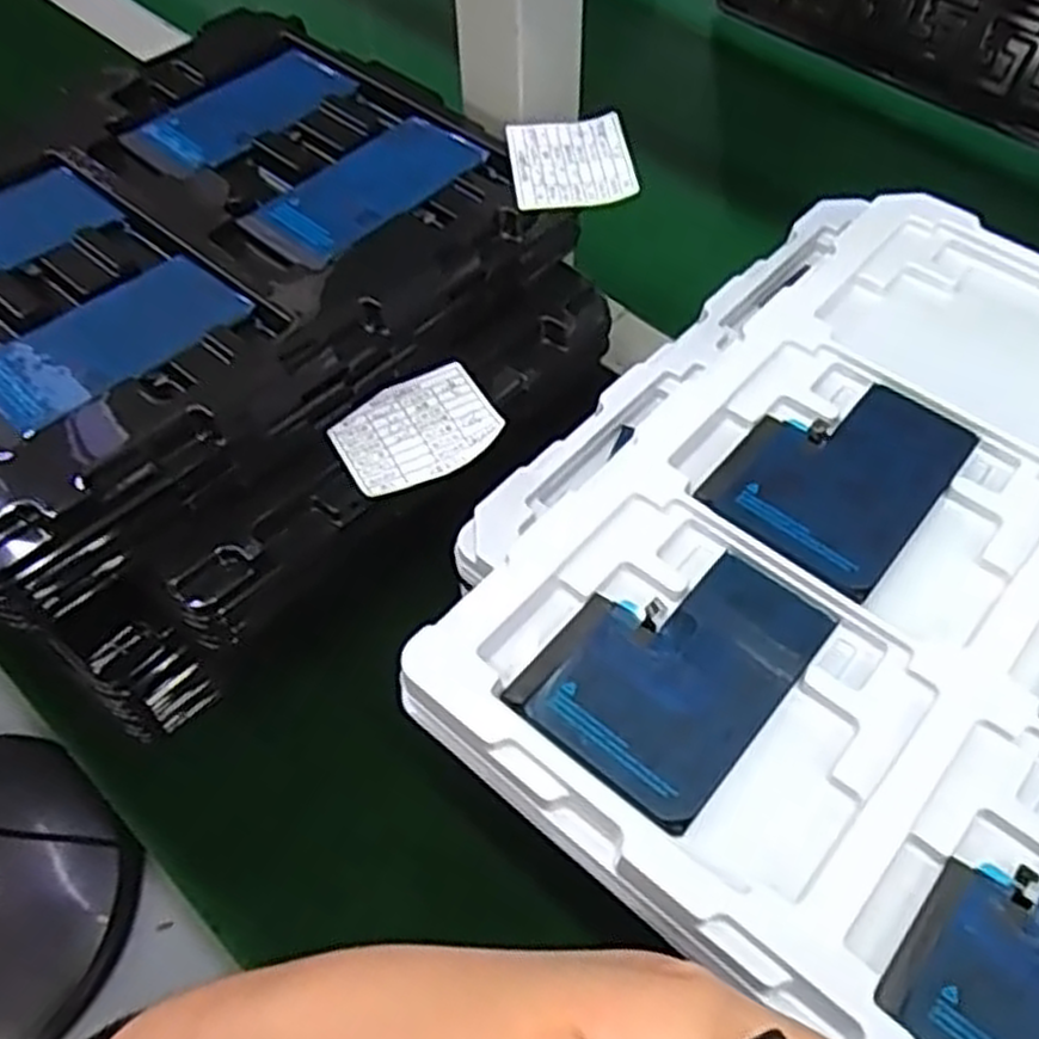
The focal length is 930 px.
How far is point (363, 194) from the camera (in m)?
0.390
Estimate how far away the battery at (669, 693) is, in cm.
29.5
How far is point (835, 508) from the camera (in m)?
0.333
